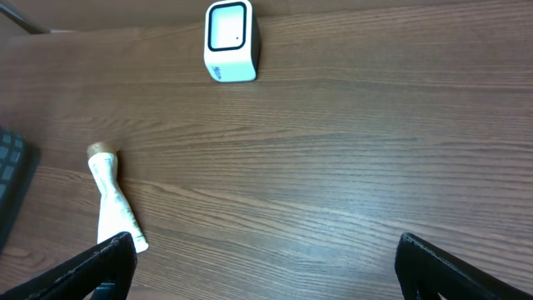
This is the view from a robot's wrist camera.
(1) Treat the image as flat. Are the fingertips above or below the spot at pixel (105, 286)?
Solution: The fingertips appear above the spot at pixel (105, 286) in the image.
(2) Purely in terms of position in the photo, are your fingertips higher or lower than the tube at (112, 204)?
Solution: In the photo, the fingertips appear lower than the tube at (112, 204).
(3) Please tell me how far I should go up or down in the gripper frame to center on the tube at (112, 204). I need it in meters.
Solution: The gripper's vertical error to the tube at (112, 204), expressed in its own frame, is 0.196m down.
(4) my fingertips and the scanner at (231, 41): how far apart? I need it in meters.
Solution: 0.437m away.
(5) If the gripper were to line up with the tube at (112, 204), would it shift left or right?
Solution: That's left.
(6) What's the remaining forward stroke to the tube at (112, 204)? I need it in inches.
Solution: 11.5in in the pointing direction.
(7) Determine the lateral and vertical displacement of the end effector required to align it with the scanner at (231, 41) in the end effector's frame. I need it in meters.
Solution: It's 0.060m to the left and 0.046m up in the gripper's frame.
